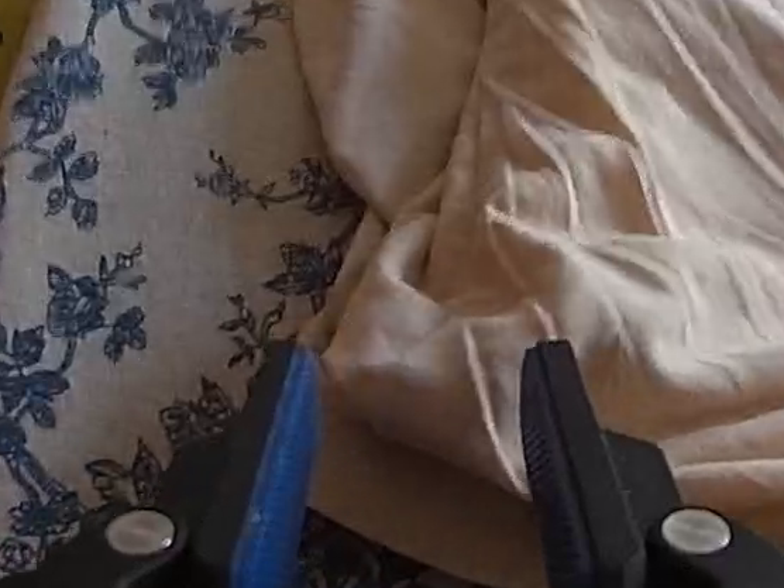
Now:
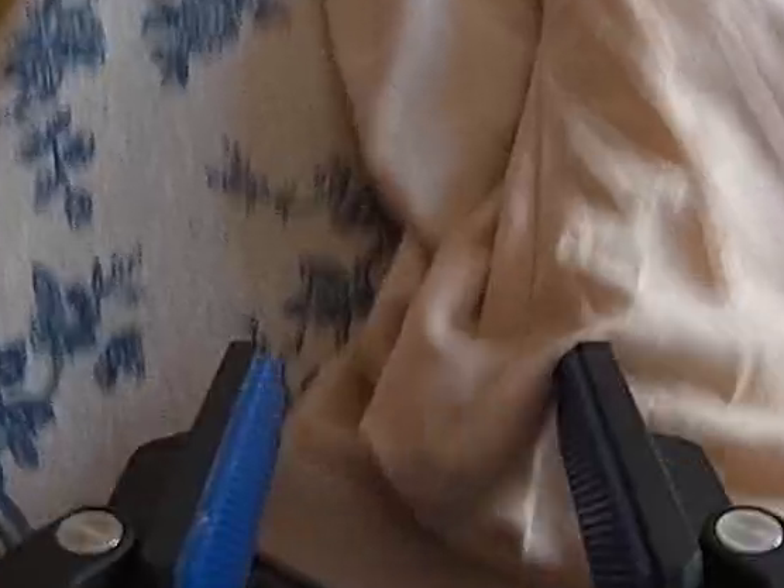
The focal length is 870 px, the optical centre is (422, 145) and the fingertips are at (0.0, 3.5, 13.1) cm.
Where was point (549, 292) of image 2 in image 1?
[487, 245]
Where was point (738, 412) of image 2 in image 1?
[677, 344]
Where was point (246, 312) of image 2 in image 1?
[233, 289]
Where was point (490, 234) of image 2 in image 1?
[436, 202]
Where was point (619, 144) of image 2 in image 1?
[551, 118]
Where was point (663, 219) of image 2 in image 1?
[597, 179]
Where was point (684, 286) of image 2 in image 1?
[618, 235]
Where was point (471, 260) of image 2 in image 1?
[419, 223]
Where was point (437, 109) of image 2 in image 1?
[392, 105]
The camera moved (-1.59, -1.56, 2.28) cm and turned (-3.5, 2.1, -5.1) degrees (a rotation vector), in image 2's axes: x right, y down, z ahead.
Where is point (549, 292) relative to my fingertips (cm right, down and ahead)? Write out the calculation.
Same point in image 1: (487, 245)
Lens distortion: small
Without the rotation = (487, 245) rotated by (3.5, -2.1, 5.1) degrees = (448, 195)
Disparity in x = 448 - 549 = -101 px
Pixels from centre = 448 - 422 = 26 px
Depth = (focal length * move right - pixels from centre * move ahead) / disparity = (870 * (-1.59) - 26 * 2.28) / (-101) = (-1383.3 - 59.28) / (-101) = -1442.58 / (-101) = 14.3 cm
Right of the camera = (x - centre x) * depth / focal length = (549 - 422) * 14.3 / 870 = 2.1 cm
Down from the camera = (y - centre y) * depth / focal length = (292 - 145) * 14.3 / 870 = 2.4 cm
Offset = (right, down, depth) - fingertips = (2.1, 2.4, 14.3) - (0.0, 3.5, 13.1) = (2.1, -1.1, 1.2) cm
Is that point where the fingertips would close? maybe
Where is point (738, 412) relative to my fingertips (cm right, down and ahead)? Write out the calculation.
Same point in image 1: (677, 344)
Lens distortion: too large to triangulate
Depth ≈ 13.6 cm
Right of the camera ≈ 5.4 cm
Down from the camera ≈ 4.5 cm
Offset = (right, down, depth) - fingertips = (5.4, 4.5, 13.6) - (0.0, 3.5, 13.1) = (5.4, 1.0, 0.5) cm
Is that point where the fingertips would close? no
